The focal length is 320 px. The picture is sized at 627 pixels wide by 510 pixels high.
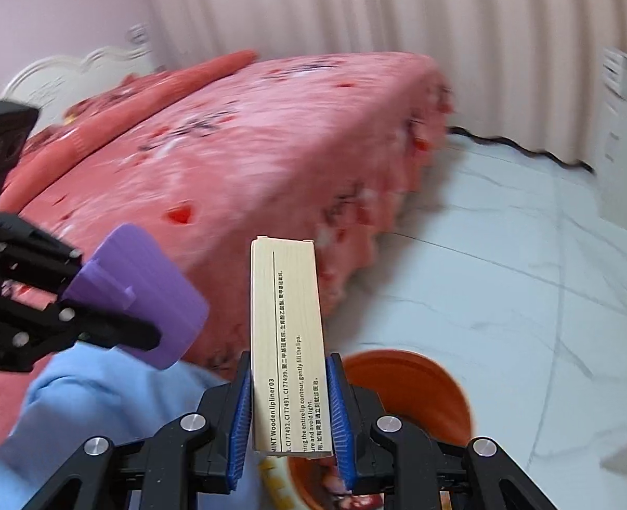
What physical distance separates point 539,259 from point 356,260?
2.136 ft

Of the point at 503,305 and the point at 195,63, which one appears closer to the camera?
the point at 503,305

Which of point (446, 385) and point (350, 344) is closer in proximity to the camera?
point (446, 385)

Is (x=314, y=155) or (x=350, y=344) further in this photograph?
(x=350, y=344)

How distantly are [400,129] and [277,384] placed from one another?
2.935 feet

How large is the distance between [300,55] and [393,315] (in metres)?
1.674

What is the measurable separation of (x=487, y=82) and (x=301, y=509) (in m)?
1.822

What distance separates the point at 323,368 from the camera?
0.115 metres

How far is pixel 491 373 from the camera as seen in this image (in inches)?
25.76

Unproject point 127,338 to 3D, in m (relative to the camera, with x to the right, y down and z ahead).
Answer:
(-0.093, 0.041, 0.138)

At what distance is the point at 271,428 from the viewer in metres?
0.096

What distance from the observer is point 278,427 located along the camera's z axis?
0.318 feet

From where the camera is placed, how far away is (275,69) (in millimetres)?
1200

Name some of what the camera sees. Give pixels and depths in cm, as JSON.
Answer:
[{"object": "slim cream lipliner box", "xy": [287, 340], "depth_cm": 11.9}, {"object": "bin", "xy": [417, 382], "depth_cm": 39.5}]

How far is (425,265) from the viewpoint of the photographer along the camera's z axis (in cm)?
94.8

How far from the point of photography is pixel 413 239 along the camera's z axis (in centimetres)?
104.4

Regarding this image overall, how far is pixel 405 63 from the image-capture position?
94.3cm

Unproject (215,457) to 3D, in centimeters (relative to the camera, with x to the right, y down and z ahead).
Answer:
(-2.4, 5.1, 6.6)
